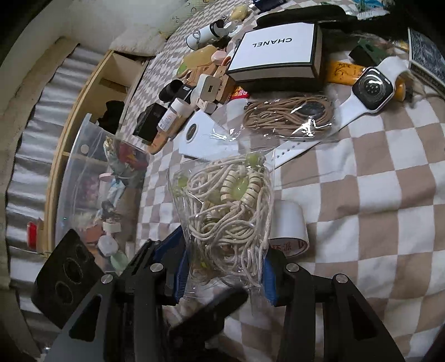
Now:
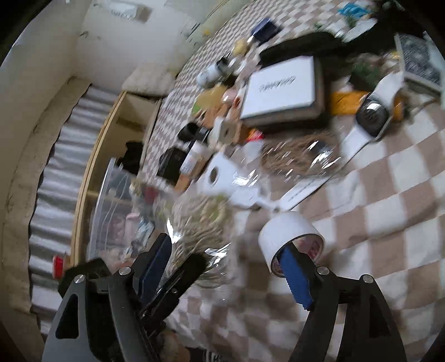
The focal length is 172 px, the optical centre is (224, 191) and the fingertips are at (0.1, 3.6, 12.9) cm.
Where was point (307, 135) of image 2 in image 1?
[297, 97]
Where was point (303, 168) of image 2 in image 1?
[290, 128]
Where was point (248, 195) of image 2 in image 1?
[225, 152]
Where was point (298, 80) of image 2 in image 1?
[295, 42]
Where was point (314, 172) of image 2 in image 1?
[302, 133]
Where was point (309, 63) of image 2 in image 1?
[310, 28]
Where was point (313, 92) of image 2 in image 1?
[310, 54]
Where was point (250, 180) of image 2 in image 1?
[228, 138]
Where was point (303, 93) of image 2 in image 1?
[298, 52]
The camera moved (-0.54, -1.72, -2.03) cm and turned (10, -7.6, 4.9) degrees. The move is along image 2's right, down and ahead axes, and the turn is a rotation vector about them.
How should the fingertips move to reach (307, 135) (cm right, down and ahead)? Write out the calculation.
In image 1: (297, 97)
Lens distortion: too large to triangulate
Depth by eye ≈ 18.5 cm
Right of the camera ≈ 10.2 cm
Down from the camera ≈ -6.8 cm
From the fingertips = (right, down, depth) - fingertips = (10.2, -6.8, 18.5) - (0.1, 3.6, 12.9) = (10.1, -10.4, 5.6) cm
Between the fingers? no
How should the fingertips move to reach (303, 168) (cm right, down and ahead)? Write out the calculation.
In image 1: (290, 128)
Lens distortion: too large to triangulate
Depth by eye ≈ 17.6 cm
Right of the camera ≈ 8.9 cm
Down from the camera ≈ -2.5 cm
From the fingertips = (right, down, depth) - fingertips = (8.9, -2.5, 17.6) - (0.1, 3.6, 12.9) = (8.8, -6.1, 4.7) cm
Between the fingers? no
